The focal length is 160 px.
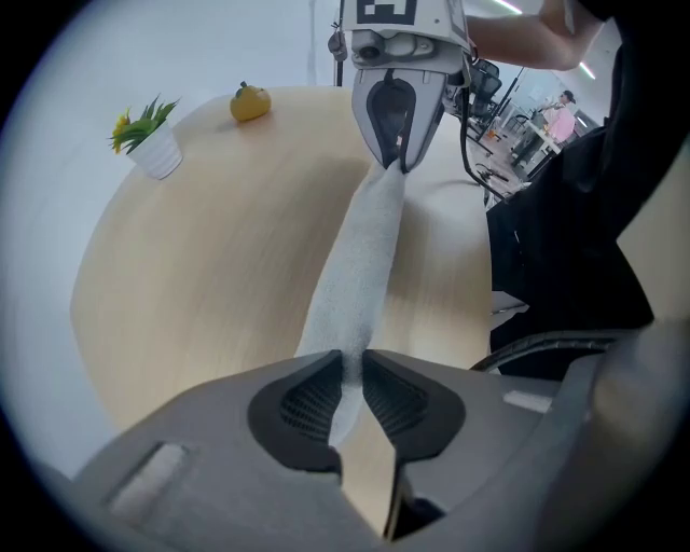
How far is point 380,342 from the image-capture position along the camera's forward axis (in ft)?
0.46

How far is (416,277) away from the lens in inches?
6.36

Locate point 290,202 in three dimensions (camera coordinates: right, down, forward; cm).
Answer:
(-6.8, -8.6, 18.2)

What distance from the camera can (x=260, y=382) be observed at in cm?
5.6

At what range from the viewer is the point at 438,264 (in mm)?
167

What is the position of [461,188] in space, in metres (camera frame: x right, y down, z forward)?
(0.184, -0.136, 0.211)

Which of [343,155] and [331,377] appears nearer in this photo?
[331,377]

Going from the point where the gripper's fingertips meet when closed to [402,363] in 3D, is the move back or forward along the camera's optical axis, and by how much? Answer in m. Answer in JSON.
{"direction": "back", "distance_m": 0.030}

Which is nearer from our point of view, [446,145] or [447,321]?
[447,321]

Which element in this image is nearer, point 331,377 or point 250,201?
point 331,377

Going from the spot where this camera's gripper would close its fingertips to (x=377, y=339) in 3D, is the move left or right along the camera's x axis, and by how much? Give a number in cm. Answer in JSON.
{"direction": "right", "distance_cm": 2.0}

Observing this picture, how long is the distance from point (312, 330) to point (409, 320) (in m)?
0.09

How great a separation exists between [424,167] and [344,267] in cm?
22.1

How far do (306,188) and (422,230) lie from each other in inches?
5.98

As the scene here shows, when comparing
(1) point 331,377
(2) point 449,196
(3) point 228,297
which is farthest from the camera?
(2) point 449,196

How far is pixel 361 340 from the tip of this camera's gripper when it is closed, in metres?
0.007

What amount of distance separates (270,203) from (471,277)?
260mm

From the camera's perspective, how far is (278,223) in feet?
0.56

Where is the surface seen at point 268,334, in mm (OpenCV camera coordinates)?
(-72, 57, 137)

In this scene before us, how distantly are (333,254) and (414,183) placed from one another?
16.4cm

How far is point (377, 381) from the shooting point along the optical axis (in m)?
0.09

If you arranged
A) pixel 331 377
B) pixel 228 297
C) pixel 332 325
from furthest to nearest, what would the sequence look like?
1. pixel 228 297
2. pixel 332 325
3. pixel 331 377

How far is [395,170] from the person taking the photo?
6.20 inches

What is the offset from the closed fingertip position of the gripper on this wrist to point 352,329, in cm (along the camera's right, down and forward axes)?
(-0.4, -1.1, 0.8)

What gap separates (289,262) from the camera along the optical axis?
15.9cm

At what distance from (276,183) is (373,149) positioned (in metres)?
0.13

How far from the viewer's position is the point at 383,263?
134 millimetres
